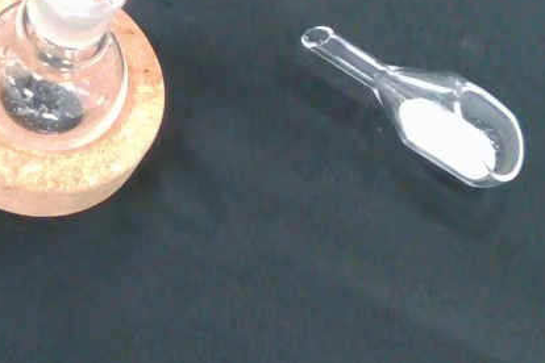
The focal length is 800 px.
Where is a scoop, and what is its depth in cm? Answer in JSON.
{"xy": [445, 134], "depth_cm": 34.4}
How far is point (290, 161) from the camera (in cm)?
32.5
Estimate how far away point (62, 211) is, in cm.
28.0
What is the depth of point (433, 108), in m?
0.34
